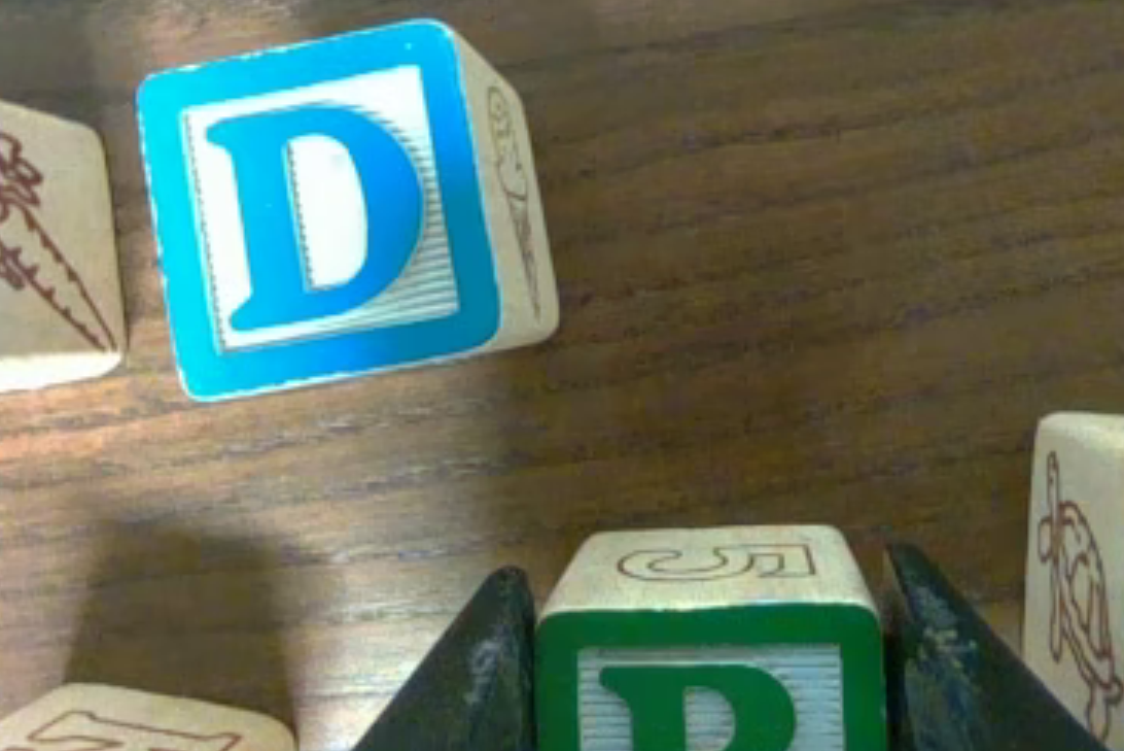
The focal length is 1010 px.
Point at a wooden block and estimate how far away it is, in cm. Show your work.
Position in the image: (341, 171)
Opposite edges: (315, 43), (374, 368)
Span in the image = sqrt((374 - 315)^2 + (368 - 43)^2) = 330 px
Real span ≈ 3.0 cm
Distance from the camera = focal length * real span / span in the image = 1010 * 3.0 / 330 = 9.2 cm
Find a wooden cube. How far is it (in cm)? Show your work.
Position in the image: (711, 678)
Opposite edges: (538, 686), (881, 686)
Span in the image = 881 - 538 = 343 px
Real span ≈ 2.8 cm
Distance from the camera = focal length * real span / span in the image = 1010 * 2.8 / 343 = 8.2 cm
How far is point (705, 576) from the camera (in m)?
0.090
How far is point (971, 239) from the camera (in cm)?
11.7
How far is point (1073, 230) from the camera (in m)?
0.116
